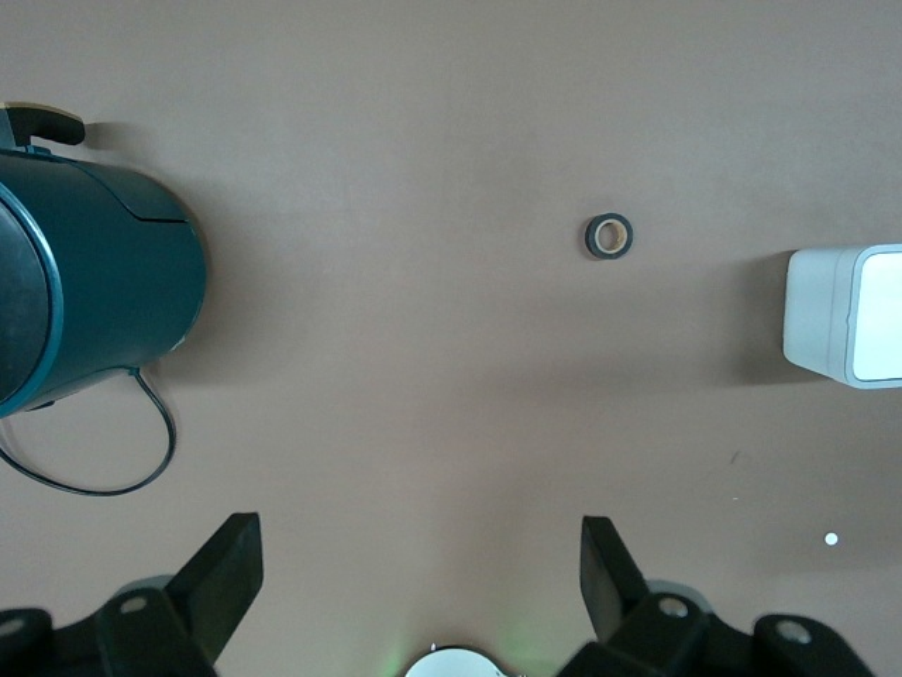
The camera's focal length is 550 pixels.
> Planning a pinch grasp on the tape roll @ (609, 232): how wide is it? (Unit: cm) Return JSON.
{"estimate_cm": 5.7}
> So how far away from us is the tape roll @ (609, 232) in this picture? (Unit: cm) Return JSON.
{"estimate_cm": 64.7}
